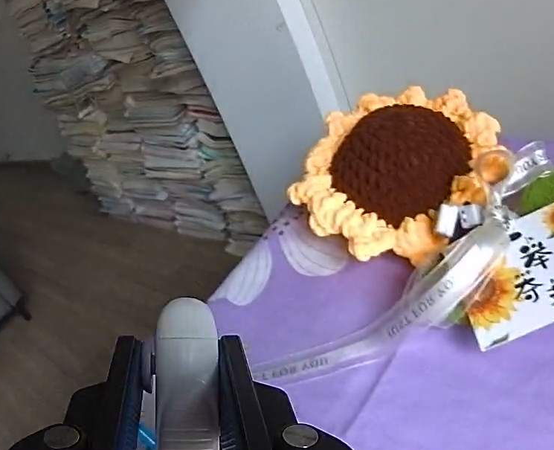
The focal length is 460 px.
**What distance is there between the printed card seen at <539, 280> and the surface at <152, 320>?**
approximately 1096 mm

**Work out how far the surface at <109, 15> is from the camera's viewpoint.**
approximately 984 mm

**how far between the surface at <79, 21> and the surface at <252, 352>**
approximately 1074 mm

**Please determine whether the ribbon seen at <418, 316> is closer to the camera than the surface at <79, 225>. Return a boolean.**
true

